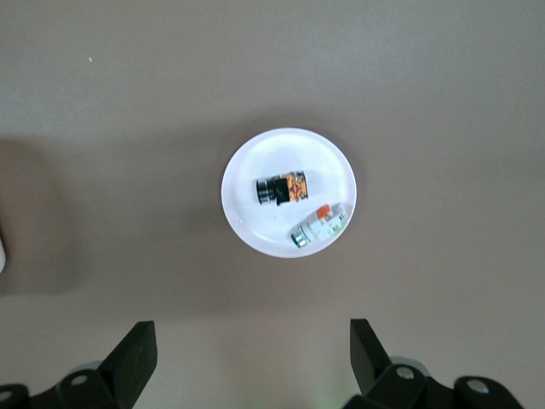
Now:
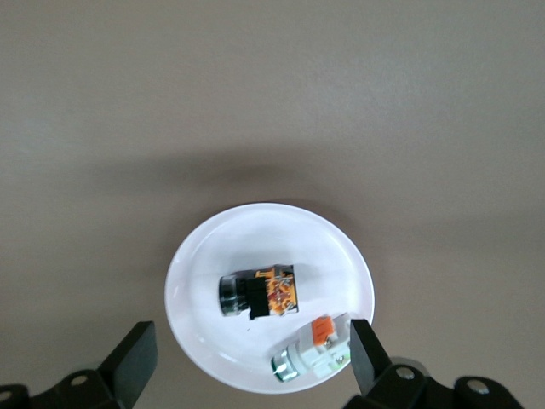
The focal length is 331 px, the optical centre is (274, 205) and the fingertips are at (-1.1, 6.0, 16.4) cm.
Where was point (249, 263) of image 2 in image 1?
[275, 171]
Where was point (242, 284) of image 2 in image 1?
[271, 183]
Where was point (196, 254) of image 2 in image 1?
[240, 166]
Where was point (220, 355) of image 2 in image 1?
[257, 236]
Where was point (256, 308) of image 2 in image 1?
[281, 198]
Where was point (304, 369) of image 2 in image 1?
[313, 237]
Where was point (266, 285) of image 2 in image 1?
[287, 181]
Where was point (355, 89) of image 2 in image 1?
[341, 51]
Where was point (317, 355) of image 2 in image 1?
[320, 225]
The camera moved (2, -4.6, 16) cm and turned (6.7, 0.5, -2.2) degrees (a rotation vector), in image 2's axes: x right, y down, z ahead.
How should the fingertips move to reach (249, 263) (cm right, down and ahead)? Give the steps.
Same point in image 1: (275, 171)
Lens distortion: small
Without the rotation = (275, 171) rotated by (-6.7, -0.5, 2.2) degrees = (273, 210)
Shift in y = 210 - 263 = -53 px
Pixels from centre = 210 - 205 = 5 px
Depth = (focal length * move down - pixels from centre * move ahead) / shift = (331 * (-4.6) - 5 * 16) / (-53) = (-1522.6 - 80) / (-53) = -1602.6 / (-53) = 30.2 cm
Right of the camera = (x - centre x) * depth / focal length = (249 - 274) * 30.2 / 331 = -2.3 cm
Down from the camera = (y - centre y) * depth / focal length = (263 - 205) * 30.2 / 331 = 5.3 cm
Offset = (right, down, depth) - fingertips = (-2.3, 5.3, 30.2) - (-1.1, 6.0, 16.4) = (-1.2, -0.7, 13.8) cm
Would the fingertips close on that exact spot? no
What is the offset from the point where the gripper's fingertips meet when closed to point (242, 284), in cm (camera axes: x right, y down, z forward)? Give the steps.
Same point in image 1: (271, 183)
Lens distortion: small
Without the rotation = (271, 183) rotated by (-6.7, -0.5, 2.2) degrees = (268, 222)
Shift in y = 222 - 284 = -62 px
Pixels from centre = 222 - 205 = 17 px
Depth = (focal length * move down - pixels from centre * move ahead) / shift = (331 * (-4.6) - 17 * 16) / (-62) = (-1522.6 - 272) / (-62) = -1794.6 / (-62) = 28.9 cm
Right of the camera = (x - centre x) * depth / focal length = (242 - 274) * 28.9 / 331 = -2.8 cm
Down from the camera = (y - centre y) * depth / focal length = (284 - 205) * 28.9 / 331 = 6.9 cm
Offset = (right, down, depth) - fingertips = (-2.8, 6.9, 28.9) - (-1.1, 6.0, 16.4) = (-1.7, 0.9, 12.5) cm
Would the fingertips close on that exact spot? no
